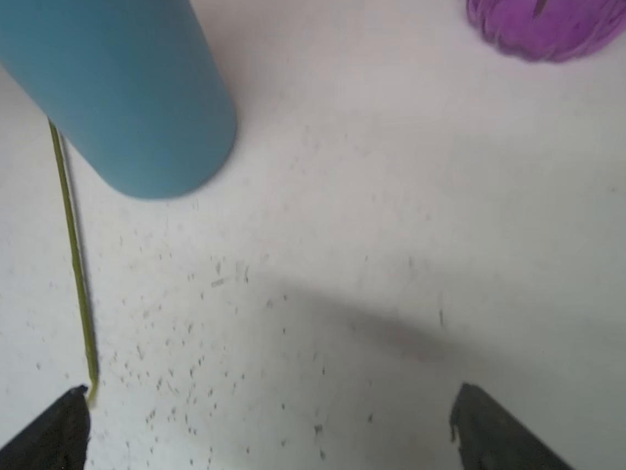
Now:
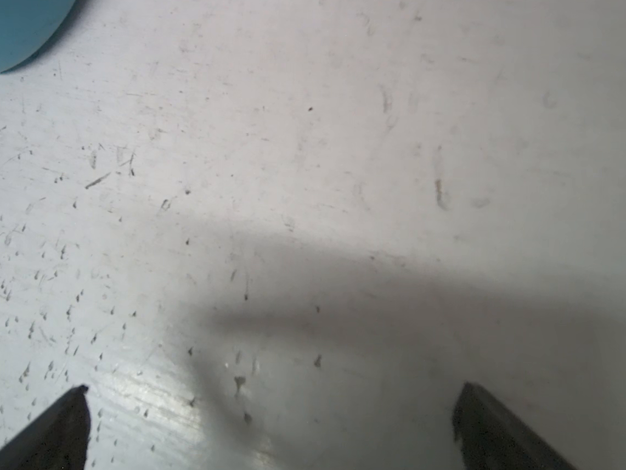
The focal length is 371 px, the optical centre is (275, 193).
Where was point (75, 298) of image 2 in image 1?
[197, 362]
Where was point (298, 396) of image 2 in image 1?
[357, 440]
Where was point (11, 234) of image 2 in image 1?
[148, 310]
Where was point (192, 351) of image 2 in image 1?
[284, 406]
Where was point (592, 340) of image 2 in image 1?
[527, 413]
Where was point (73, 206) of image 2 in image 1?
[201, 296]
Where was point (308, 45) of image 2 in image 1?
[365, 220]
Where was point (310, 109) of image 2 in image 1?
[366, 258]
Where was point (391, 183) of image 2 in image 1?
[414, 309]
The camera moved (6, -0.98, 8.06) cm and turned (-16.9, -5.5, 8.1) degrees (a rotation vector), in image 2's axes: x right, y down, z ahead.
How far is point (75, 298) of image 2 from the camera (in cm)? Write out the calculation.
Match in image 1: (197, 362)
Lens distortion: small, but non-square pixels can throw off triangulation
Estimated depth ≈ 13.6 cm
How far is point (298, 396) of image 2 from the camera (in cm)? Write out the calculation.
Match in image 1: (357, 440)
Lens distortion: small, but non-square pixels can throw off triangulation
Estimated depth ≈ 11.0 cm
